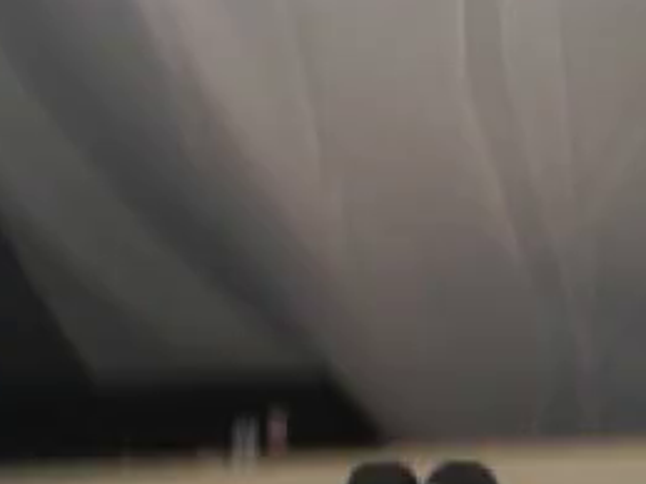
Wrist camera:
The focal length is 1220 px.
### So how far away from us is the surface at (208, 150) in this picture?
It's 30.1 inches away.

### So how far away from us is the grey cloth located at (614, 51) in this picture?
It's 26.6 inches away.

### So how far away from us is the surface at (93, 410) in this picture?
It's 36.9 inches away.

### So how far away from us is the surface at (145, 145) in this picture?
It's 31.1 inches away.

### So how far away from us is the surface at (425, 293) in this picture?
It's 30.9 inches away.

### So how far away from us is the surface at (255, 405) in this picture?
It's 35.3 inches away.

